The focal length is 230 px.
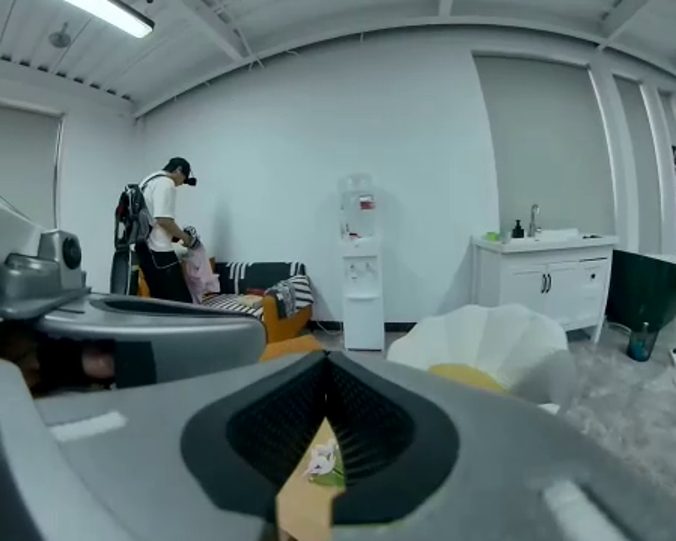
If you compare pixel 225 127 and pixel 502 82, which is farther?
pixel 225 127

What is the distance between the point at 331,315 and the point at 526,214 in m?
1.89

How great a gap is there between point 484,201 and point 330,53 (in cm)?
186.1

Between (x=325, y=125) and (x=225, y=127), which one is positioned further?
(x=225, y=127)

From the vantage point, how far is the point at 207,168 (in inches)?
79.15

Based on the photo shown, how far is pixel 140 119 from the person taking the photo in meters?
2.06

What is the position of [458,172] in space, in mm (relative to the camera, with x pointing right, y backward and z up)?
(948, -1557, 739)

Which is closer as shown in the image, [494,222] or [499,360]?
[499,360]

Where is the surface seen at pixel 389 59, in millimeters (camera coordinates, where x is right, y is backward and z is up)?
(461, -1438, 1771)

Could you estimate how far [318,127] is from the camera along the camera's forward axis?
1699 millimetres

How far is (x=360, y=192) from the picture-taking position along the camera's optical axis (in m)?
1.51

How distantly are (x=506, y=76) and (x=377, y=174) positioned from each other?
61.22 inches

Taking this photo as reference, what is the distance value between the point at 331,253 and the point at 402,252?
58.2cm

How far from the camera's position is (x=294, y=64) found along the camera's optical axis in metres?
1.60

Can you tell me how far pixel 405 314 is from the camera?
1.89 meters

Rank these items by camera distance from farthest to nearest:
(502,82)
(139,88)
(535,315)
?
(139,88)
(502,82)
(535,315)

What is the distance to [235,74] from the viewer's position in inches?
67.96

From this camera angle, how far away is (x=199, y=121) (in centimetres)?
192.4

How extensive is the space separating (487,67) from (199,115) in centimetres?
294.3

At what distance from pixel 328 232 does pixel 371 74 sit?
1.43 m

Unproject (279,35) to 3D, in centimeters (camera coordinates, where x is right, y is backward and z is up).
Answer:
(-52.4, -139.6, 212.0)

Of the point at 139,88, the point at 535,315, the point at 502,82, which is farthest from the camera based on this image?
the point at 139,88

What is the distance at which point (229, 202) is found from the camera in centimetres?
202.9
